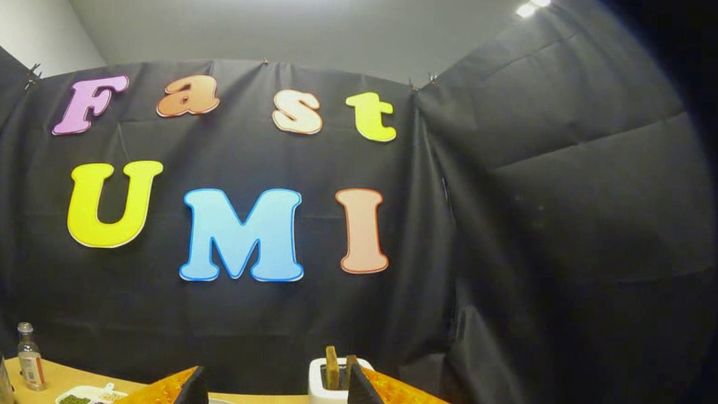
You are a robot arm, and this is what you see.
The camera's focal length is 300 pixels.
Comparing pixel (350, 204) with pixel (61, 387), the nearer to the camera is pixel (61, 387).
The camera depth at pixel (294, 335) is 719 mm.
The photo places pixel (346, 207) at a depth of 925 mm.
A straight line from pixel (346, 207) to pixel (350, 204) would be 20 mm long.
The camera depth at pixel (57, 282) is 472 mm.
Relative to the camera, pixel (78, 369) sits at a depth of 404 mm.
